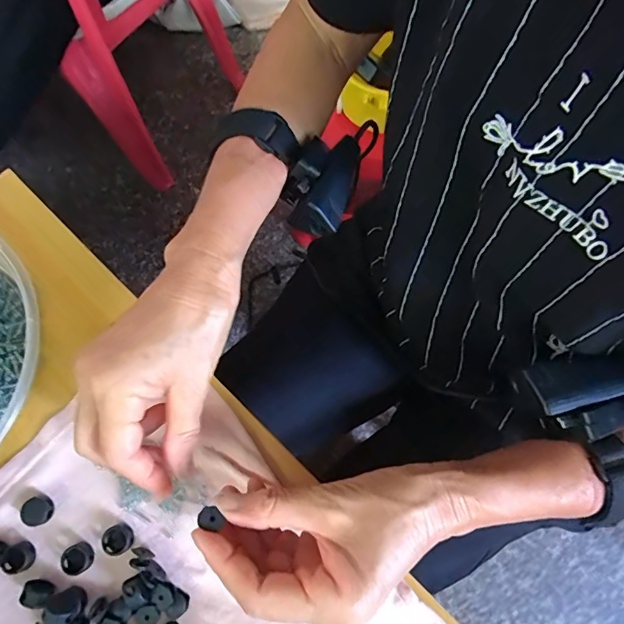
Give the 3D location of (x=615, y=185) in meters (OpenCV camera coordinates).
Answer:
(0.129, -0.054, 0.199)

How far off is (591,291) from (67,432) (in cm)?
32.2

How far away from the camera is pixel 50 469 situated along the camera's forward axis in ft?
0.937

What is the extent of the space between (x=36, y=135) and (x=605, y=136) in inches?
42.50

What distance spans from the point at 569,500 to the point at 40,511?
1.030 ft

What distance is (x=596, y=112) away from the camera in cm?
18.2

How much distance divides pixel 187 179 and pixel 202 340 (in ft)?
2.592

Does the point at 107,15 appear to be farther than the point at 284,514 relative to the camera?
Yes

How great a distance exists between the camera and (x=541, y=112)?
20.5 cm

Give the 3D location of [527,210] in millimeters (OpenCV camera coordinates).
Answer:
(111, -52, 238)

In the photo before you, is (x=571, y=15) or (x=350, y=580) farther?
(x=350, y=580)

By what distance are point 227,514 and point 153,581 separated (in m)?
0.082

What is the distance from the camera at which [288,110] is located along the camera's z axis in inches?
12.16

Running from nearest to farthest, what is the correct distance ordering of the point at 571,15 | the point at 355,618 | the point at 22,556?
1. the point at 571,15
2. the point at 355,618
3. the point at 22,556

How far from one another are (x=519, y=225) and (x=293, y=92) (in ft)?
0.558

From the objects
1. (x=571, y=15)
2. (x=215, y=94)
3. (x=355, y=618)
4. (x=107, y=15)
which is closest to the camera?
(x=571, y=15)

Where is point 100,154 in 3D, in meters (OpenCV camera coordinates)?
(-0.465, -0.344, 0.986)

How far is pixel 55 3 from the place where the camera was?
1.969ft

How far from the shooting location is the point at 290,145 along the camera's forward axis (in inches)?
11.72

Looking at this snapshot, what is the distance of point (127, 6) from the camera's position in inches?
26.76

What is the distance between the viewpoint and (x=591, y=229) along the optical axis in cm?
21.9

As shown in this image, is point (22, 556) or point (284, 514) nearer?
point (284, 514)

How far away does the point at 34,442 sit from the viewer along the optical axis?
289mm
